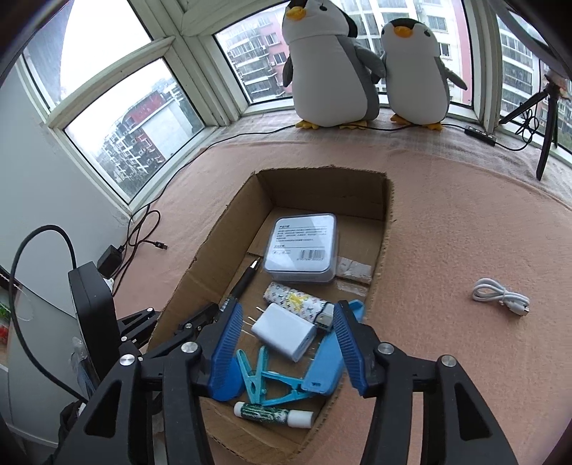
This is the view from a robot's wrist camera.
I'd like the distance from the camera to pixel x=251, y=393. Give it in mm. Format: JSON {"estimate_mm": 162}
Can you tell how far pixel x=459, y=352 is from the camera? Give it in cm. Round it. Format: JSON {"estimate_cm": 13}
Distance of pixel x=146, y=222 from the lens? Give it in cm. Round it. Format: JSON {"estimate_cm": 44}
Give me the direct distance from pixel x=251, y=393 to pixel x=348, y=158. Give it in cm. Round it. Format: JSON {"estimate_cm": 34}
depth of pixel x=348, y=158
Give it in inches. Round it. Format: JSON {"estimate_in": 13}
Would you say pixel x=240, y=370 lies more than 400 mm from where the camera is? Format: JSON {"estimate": false}
